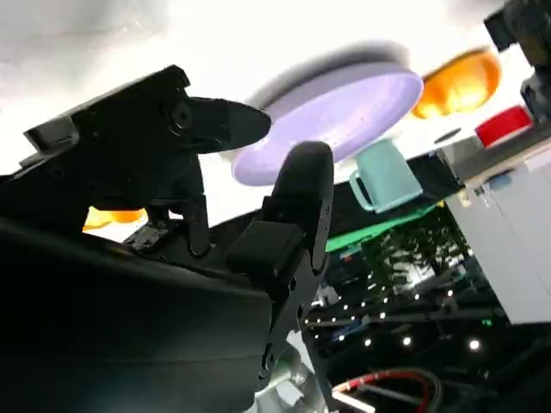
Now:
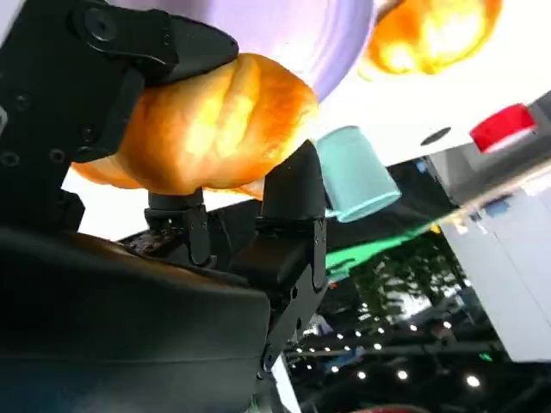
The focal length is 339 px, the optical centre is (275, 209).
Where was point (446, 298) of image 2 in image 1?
[449, 267]
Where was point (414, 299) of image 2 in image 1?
[419, 270]
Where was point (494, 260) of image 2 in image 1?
[496, 231]
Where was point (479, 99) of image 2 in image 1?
[484, 109]
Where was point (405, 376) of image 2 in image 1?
[409, 342]
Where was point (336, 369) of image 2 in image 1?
[342, 337]
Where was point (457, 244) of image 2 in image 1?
[461, 218]
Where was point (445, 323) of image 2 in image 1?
[449, 291]
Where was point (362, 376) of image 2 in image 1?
[368, 343]
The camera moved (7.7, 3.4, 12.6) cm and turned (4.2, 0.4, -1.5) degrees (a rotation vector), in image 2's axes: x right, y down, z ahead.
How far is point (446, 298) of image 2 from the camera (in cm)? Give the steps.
Same point in image 1: (449, 267)
Lens distortion: small
Without the rotation = (449, 267) rotated by (-4.2, -0.4, 1.5) degrees = (447, 297)
Shift in x = 447 − 446 = 1 px, too small to triangulate
Depth ≈ 388.4 cm
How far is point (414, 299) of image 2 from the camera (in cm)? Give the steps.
Same point in image 1: (419, 270)
Lens distortion: small
Without the rotation = (419, 270) rotated by (-4.2, -0.4, 1.5) degrees = (417, 300)
Shift in x = 417 − 414 = 3 px, too small to triangulate
Depth ≈ 400.1 cm
